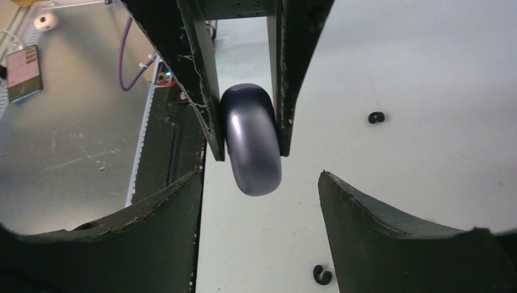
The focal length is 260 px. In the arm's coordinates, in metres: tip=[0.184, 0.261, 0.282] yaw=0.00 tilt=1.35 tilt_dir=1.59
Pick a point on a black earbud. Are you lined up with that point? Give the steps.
Black earbud: pixel (322, 280)
Where the gripper would land if it went straight down: (259, 177)
Gap right in the picture ≈ 0.058 m
Gap up in the picture ≈ -0.054 m
Picture right, in the arm's axes = (cos(yaw), sin(yaw)) = (cos(0.00), sin(0.00)) = (1.000, 0.000)
Picture up, in the arm's axes = (-sin(yaw), cos(yaw)) = (0.000, 1.000)
Move = gap right × picture right + gap up × picture up = 0.058 × (1.000, 0.000) + (-0.054) × (0.000, 1.000) = (0.058, -0.054) m
Target = tip + move = (0.184, 0.261) + (0.058, -0.054) = (0.242, 0.207) m
Length of the move = √(0.058² + (-0.054)²) = 0.079 m
Lined up (within 0.02 m)? 0.079 ≥ 0.02, so no
